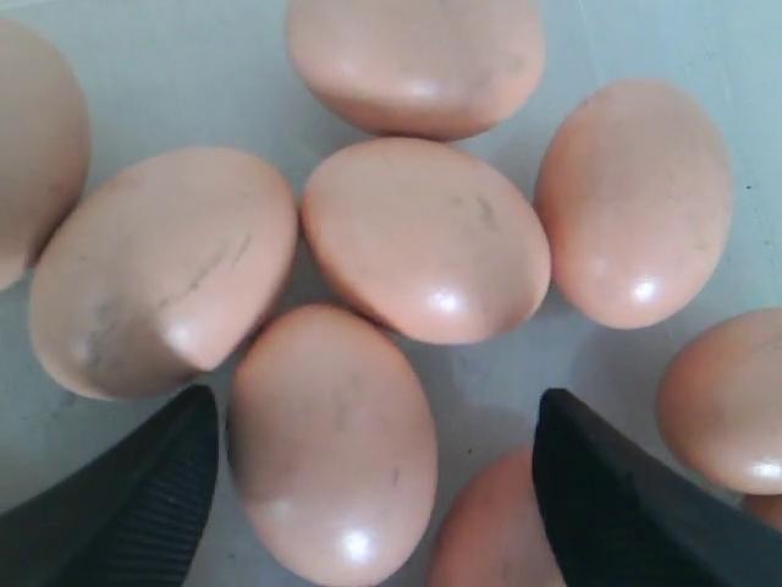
How much do I need to move up or down, in my own frame, to center the gripper on the brown egg @ (332, 427)? Reply in plain English.
Answer: On the wrist cam picture, the brown egg @ (332, 427) is away from where the fingers aim, vertically, by 0.8 centimeters up.
